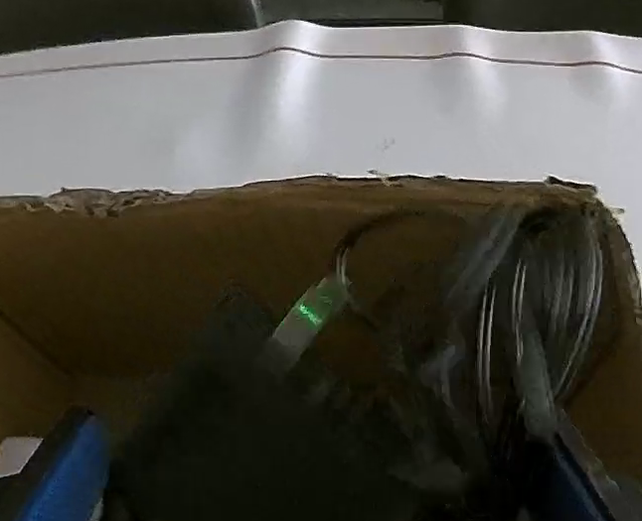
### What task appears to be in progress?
The gripper appears to be reaching into a container to handle an item, although the exact task is not certain.

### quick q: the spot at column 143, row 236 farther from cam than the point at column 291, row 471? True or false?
True.

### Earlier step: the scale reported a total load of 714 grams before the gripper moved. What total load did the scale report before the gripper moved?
The scale reported a total load of 714 grams.

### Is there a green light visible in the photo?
Yes, a small green light is visible.

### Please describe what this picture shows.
The picture shows the dim interior of an open cardboard box on a white surface, containing dark items and coiled cables or tubing, with a small green light visible and blue-and-black gripper parts at the lower edge.

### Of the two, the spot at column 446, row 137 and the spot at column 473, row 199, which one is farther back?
The spot at column 446, row 137.

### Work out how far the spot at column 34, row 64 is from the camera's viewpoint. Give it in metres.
About 0.486 meters.

